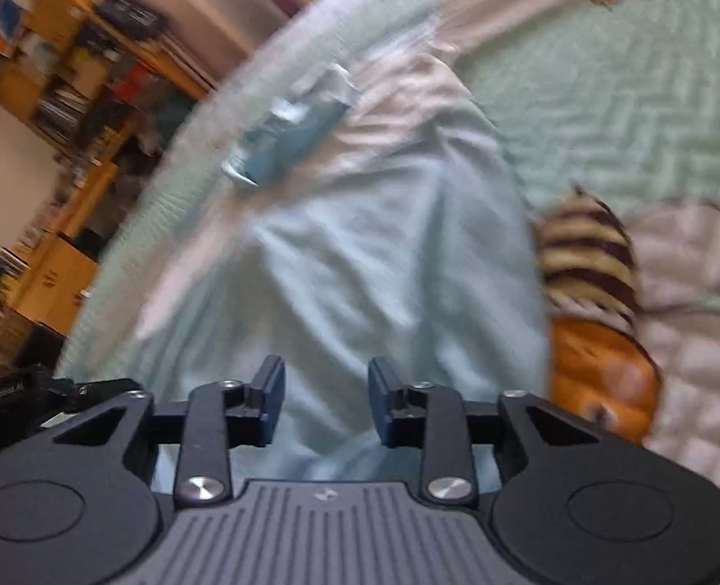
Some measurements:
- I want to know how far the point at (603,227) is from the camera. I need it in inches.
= 5.8
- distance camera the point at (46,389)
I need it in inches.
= 7.1
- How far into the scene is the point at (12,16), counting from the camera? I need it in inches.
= 54.8
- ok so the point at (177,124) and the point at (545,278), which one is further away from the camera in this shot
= point at (177,124)
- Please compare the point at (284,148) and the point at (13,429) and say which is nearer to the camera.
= point at (13,429)
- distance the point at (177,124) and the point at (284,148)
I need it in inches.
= 86.6
